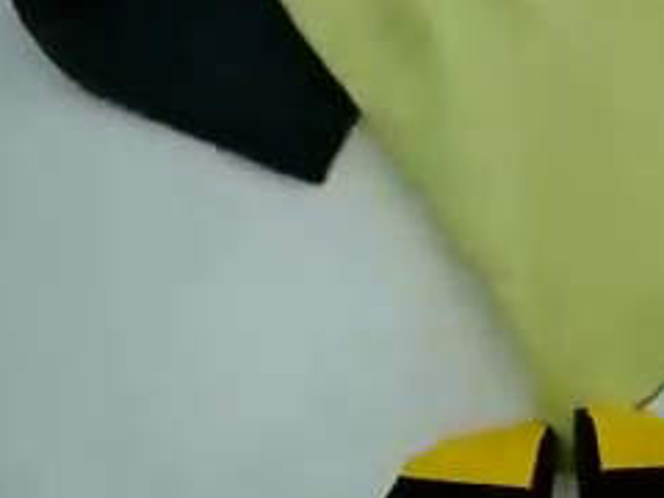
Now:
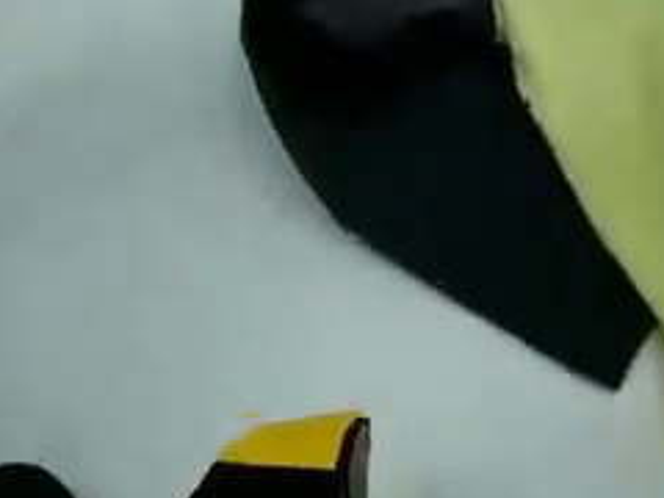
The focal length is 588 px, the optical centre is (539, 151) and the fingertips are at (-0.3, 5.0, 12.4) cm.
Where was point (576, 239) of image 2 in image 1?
[280, 46]
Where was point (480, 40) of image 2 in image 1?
out of view
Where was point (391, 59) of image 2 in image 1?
out of view
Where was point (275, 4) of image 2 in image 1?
out of view
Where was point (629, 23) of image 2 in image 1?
out of view
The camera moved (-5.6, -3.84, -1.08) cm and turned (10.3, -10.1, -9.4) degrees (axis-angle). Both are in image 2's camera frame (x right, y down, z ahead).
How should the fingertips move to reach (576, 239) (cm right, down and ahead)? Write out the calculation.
Same point in image 1: (280, 46)
Lens distortion: too large to triangulate
Depth ≈ 18.8 cm
Right of the camera = (x − centre x) × depth ÷ focal length = (576 − 539) × 18.8 ÷ 588 = 1.2 cm
Down from the camera = (y − centre y) × depth ÷ focal length = (239 − 151) × 18.8 ÷ 588 = 2.8 cm
From the fingertips = (right, down, depth) − fingertips = (1.2, 2.8, 18.8) − (-0.3, 5.0, 12.4) = (1.5, -2.2, 6.4) cm
Would the fingertips close on that exact spot? no
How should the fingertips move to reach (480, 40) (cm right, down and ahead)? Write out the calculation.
Same point in image 1: out of view, so can't triangulate
Depth ≈ 23.2 cm
Right of the camera = (x − centre x) × depth ÷ focal length = (480 − 539) × 23.2 ÷ 588 = -2.3 cm
Down from the camera = (y − centre y) × depth ÷ focal length = (40 − 151) × 23.2 ÷ 588 = -4.4 cm
From the fingertips = (right, down, depth) − fingertips = (-2.3, -4.4, 23.2) − (-0.3, 5.0, 12.4) = (-2.0, -9.4, 10.8) cm
Would the fingertips close on that exact spot? no
